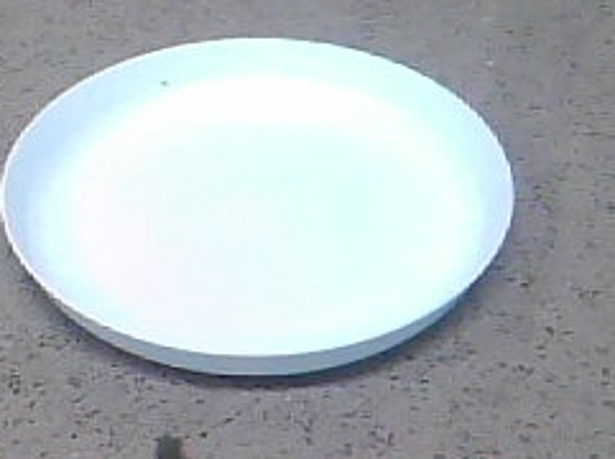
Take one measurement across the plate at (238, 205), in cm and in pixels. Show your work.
Physical span ≈ 18.0 cm
Edge pixels: (1, 206), (511, 206)
Apparent span = 511 − 1 = 510 px
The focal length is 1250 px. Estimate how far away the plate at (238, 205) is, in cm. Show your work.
Depth = focal length × physical span / apparent span = 1250 × 18.0 / 510 = 44.1 cm
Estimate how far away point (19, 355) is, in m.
0.424
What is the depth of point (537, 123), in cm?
50.2
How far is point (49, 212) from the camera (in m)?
0.468
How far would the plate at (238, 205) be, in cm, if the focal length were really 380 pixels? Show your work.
Depth = focal length × physical span / apparent span = 380 × 18.0 / 510 = 13.4 cm
